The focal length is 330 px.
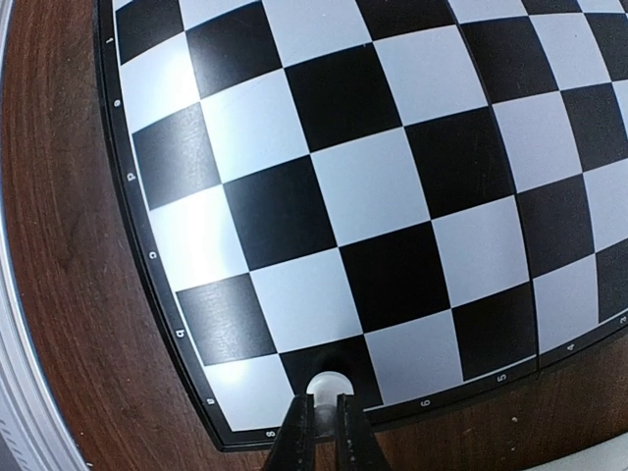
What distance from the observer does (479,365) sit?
10.8cm

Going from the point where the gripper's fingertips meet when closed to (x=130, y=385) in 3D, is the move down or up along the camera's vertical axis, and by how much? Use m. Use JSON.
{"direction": "down", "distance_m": 0.025}

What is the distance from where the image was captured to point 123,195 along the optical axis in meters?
0.114

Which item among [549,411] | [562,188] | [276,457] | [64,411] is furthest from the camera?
[64,411]

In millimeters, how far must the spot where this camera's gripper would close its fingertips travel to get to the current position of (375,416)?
34

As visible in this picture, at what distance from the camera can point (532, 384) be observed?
0.122m

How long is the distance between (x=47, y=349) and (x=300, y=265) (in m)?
0.176

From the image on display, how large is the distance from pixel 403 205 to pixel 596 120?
0.288ft

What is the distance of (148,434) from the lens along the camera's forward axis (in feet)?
0.477

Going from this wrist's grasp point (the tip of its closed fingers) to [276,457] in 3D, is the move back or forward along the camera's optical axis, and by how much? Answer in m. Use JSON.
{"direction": "back", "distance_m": 0.031}

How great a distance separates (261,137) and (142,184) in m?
0.049

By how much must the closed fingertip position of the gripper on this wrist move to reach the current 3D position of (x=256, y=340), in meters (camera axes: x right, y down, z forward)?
(-0.024, -0.016, 0.022)

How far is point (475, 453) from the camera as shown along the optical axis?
0.420ft

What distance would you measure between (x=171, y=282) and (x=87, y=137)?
0.087 metres

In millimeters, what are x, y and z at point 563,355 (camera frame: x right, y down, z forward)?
(100, 50, 104)

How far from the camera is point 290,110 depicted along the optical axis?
10.4cm

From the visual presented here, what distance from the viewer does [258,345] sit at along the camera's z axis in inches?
4.51

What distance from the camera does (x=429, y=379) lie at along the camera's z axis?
0.361 ft

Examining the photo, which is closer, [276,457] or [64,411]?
[276,457]

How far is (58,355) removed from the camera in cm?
14.7

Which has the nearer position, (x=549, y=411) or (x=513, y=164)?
(x=513, y=164)

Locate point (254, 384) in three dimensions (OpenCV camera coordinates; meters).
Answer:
(-0.025, 0.058, 0.117)

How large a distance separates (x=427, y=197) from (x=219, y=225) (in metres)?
0.070

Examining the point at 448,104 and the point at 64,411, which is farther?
the point at 64,411

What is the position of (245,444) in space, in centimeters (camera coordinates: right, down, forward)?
(-3.1, 9.0, 12.1)

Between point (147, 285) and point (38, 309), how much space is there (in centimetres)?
10.7

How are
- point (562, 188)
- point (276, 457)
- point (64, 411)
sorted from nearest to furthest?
point (276, 457) → point (562, 188) → point (64, 411)
